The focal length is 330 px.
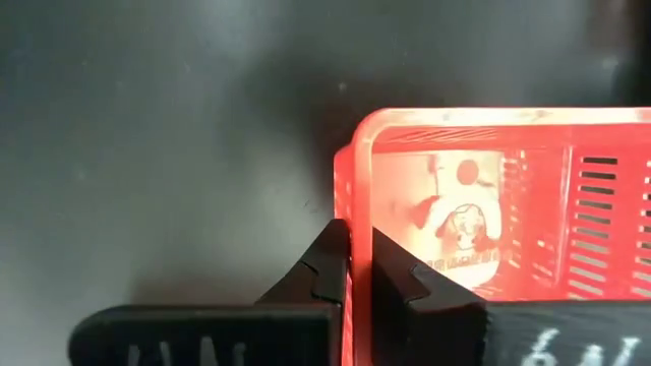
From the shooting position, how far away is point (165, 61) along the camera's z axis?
17.5cm

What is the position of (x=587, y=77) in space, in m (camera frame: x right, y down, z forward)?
(0.155, -0.062, 0.190)

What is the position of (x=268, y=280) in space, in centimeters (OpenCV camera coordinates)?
(-3.5, 6.2, 21.5)

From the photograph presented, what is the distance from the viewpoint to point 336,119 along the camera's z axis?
0.19 m

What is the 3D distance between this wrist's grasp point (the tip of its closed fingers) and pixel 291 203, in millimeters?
98

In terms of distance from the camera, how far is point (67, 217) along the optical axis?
19.6cm

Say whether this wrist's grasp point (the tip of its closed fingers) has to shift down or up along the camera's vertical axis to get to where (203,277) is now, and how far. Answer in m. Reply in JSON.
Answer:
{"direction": "down", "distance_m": 0.041}

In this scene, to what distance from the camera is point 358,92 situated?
0.19 m

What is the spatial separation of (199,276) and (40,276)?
9.8 cm

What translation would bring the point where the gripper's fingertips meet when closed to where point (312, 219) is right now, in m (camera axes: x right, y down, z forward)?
(-0.016, 0.003, 0.097)

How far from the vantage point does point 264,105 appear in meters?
0.18

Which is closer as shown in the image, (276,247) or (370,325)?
(370,325)

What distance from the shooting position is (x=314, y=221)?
0.677 ft

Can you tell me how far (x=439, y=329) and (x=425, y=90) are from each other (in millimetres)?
166

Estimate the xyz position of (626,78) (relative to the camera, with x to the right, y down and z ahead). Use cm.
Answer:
(17.9, -6.2, 19.3)

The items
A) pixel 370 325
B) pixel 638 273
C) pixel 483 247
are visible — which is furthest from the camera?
pixel 483 247

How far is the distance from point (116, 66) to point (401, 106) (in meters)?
0.16

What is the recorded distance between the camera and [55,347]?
21.9 cm

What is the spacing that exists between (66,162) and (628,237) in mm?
298

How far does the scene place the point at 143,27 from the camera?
16.9 cm

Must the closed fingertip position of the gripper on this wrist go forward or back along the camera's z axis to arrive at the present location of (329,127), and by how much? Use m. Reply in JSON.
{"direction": "forward", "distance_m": 0.081}

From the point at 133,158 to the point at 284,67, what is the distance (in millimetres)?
100

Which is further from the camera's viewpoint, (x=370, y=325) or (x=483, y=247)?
(x=483, y=247)

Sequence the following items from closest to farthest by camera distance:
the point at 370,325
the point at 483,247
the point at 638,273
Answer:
the point at 370,325, the point at 638,273, the point at 483,247

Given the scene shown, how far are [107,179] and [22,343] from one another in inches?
5.19

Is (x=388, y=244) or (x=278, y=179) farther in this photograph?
(x=278, y=179)

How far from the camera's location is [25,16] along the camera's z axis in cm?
16.5
